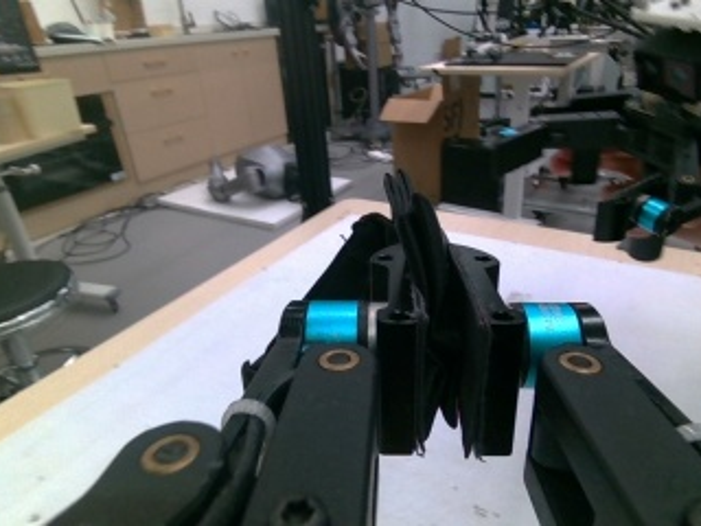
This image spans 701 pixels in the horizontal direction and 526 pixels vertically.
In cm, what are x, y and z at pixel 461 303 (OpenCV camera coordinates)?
(2.2, 0.8, 9.3)

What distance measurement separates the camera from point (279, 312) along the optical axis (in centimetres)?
50.9

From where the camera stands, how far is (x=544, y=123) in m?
0.292

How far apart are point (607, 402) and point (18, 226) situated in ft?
6.804

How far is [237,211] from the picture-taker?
247.1 cm

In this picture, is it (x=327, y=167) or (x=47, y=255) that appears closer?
(x=327, y=167)

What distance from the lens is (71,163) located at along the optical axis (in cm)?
254.2

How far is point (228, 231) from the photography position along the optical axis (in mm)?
2343

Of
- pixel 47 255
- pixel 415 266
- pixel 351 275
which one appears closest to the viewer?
pixel 415 266

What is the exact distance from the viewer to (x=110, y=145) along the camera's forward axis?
8.796ft

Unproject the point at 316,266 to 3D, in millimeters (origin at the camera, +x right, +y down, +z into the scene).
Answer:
(-41, 4, 591)

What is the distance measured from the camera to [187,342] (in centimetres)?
47.2

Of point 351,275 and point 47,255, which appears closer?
point 351,275

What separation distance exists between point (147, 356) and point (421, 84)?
3.743 m

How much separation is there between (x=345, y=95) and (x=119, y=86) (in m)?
1.687

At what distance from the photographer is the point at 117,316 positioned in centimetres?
174.5

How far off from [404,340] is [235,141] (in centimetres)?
341.4
